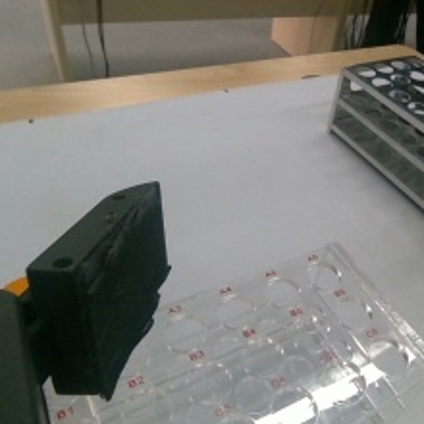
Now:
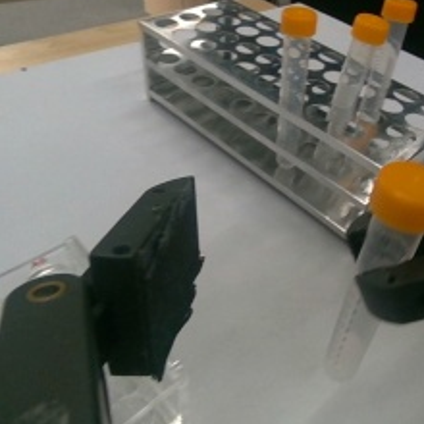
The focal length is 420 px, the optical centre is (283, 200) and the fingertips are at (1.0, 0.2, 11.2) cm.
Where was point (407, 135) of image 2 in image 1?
out of view
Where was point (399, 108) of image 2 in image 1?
out of view
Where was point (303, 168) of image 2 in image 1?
out of view
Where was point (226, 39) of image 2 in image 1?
[417, 92]
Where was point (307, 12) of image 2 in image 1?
out of view
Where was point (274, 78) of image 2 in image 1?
out of view
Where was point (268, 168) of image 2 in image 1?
out of view
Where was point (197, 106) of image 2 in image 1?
[382, 146]
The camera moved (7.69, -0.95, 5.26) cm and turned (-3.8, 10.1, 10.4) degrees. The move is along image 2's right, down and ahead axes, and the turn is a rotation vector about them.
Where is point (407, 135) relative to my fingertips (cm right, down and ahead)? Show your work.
In image 1: out of view, so can't triangulate
Depth ≈ 25.9 cm
Right of the camera = (x - centre x) · depth / focal length = (407 - 283) · 25.9 / 420 = 7.6 cm
Down from the camera = (y - centre y) · depth / focal length = (135 - 200) · 25.9 / 420 = -4.0 cm
From the fingertips = (right, down, depth) - fingertips = (7.6, -4.0, 25.9) - (1.0, 0.2, 11.2) = (6.6, -4.2, 14.7) cm
Between the fingers? no
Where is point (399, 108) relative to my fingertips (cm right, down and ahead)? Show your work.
In image 1: out of view, so can't triangulate
Depth ≈ 28.1 cm
Right of the camera = (x - centre x) · depth / focal length = (399 - 283) · 28.1 / 420 = 7.8 cm
Down from the camera = (y - centre y) · depth / focal length = (108 - 200) · 28.1 / 420 = -6.2 cm
From the fingertips = (right, down, depth) - fingertips = (7.8, -6.2, 28.1) - (1.0, 0.2, 11.2) = (6.8, -6.4, 16.9) cm
Between the fingers? no
